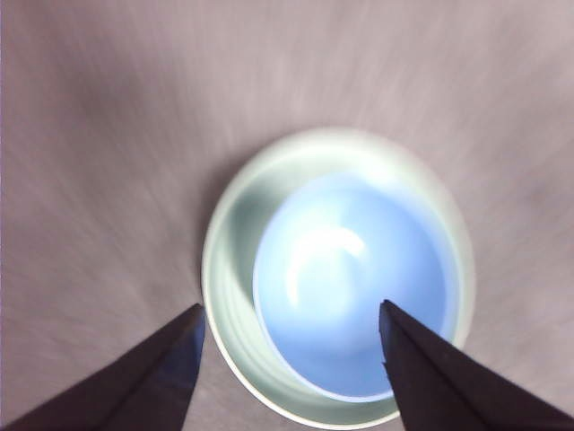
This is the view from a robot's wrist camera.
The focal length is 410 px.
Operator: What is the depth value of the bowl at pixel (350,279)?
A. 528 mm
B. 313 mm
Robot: B
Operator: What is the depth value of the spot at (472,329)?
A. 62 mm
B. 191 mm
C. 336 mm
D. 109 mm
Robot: C
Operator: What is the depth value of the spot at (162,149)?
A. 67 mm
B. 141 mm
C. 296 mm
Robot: C
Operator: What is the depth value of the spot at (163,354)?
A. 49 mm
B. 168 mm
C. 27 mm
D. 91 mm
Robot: D
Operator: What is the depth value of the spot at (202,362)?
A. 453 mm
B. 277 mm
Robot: B
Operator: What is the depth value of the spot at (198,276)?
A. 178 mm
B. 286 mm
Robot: B
